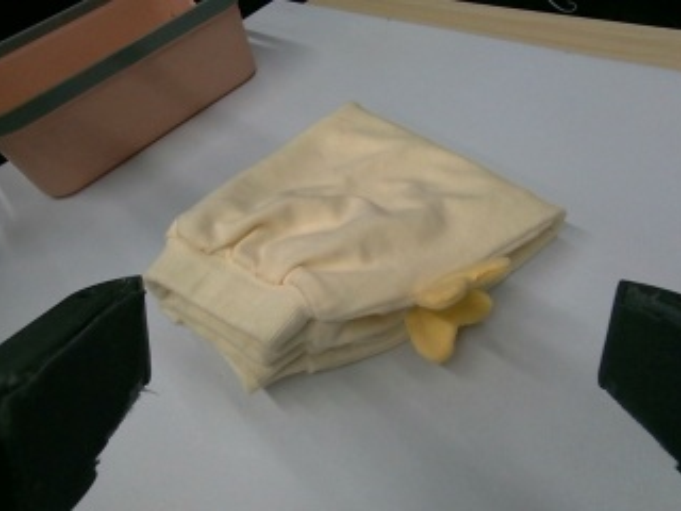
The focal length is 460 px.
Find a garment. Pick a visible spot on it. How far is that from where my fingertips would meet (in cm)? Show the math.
Where the fingertips would meet: at (363, 282), depth ≈ 11.2 cm
Garment: at (352, 250), depth ≈ 21.8 cm
Ahead = object depth - fingertip depth = 21.8 - 11.2 = 10.6 cm
Right of the fingertips ≈ 0.3 cm
Down from the fingertips ≈ -0.9 cm
Distance = √(ahead² + right² + down²) = √(10.6² + 0.3² + (-0.9)²) = 10.6 cm
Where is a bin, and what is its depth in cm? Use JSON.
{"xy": [105, 90], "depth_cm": 39.1}
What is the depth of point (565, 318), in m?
0.231
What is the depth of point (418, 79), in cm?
40.3
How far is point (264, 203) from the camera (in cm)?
25.2
